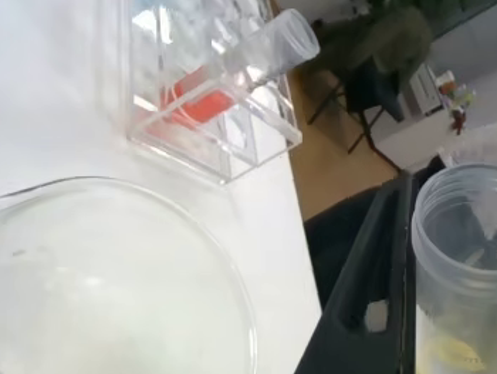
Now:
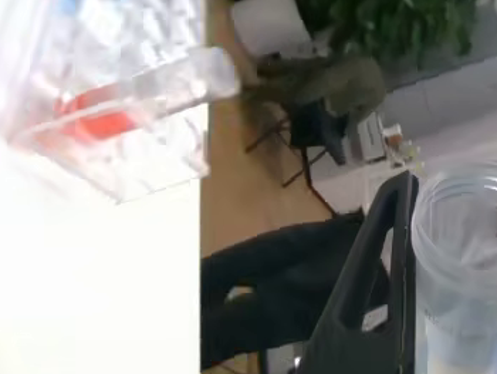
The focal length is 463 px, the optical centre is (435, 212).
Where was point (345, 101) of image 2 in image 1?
[394, 57]
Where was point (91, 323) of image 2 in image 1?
[230, 294]
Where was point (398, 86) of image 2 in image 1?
[444, 31]
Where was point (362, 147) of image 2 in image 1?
[418, 100]
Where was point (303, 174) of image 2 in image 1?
[364, 137]
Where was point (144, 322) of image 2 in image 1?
[271, 289]
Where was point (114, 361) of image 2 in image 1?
[255, 327]
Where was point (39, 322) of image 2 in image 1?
[190, 297]
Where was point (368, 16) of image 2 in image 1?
out of view
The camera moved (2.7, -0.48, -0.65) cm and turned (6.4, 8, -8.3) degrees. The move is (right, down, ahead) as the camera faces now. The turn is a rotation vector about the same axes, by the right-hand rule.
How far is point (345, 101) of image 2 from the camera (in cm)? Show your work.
Same point in image 1: (394, 57)
Lens distortion: small
Corrected for the turn = (394, 57) rotated by (-6.4, -8, 8.3) degrees = (349, 101)
Shift in x = 349 − 345 = 4 px, too small to triangulate
Estimated depth ≈ 266.2 cm
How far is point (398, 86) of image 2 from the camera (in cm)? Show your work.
Same point in image 1: (444, 31)
Lens distortion: small
Corrected for the turn = (444, 31) rotated by (-6.4, -8, 8.3) degrees = (402, 86)
Shift in x = 402 − 398 = 4 px, too small to triangulate
Estimated depth ≈ 325.0 cm
